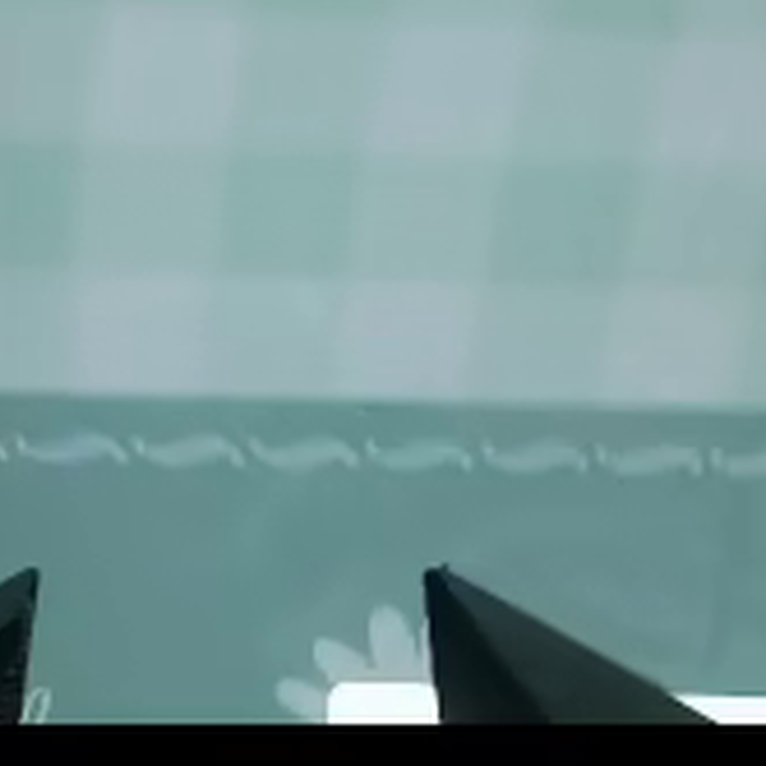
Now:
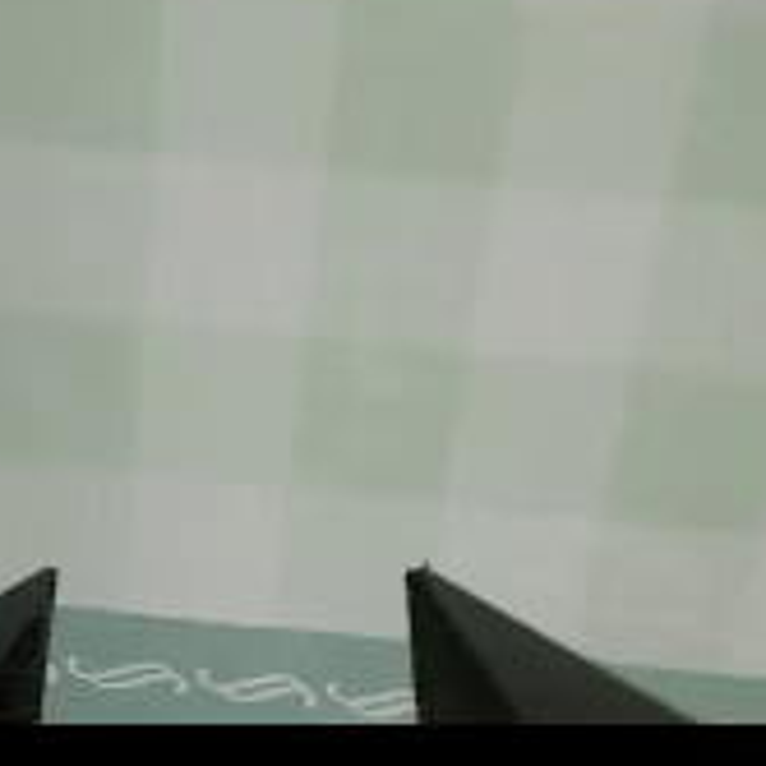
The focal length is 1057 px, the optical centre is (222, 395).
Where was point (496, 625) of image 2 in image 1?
on the gripper
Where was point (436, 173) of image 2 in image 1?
[377, 10]
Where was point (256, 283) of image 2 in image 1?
[226, 113]
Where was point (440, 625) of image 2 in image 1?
on the gripper
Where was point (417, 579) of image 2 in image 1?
on the gripper
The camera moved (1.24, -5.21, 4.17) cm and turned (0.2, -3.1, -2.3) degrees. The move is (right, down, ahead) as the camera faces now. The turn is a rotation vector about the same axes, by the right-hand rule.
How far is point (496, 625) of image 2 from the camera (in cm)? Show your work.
Same point in image 1: it moves with the camera, so can't triangulate
Estimated depth ≈ 16.6 cm
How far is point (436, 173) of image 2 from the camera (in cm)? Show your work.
Same point in image 1: (377, 10)
Lens distortion: small
Corrected for the turn = (377, 10) rotated by (-0.2, 3.1, 2.3) degrees = (451, 18)
Disparity in y = 18 − 173 = -155 px
Pixels from centre = 18 − 395 = -377 px
Depth = (focal length × move down − pixels from centre × move ahead) / disparity = (1057 × (-5.21) − (-377) × 4.17) / (-155) = (-5506.97 − (-1572.09)) / (-155) = -3934.88 / (-155) = 25.4 cm
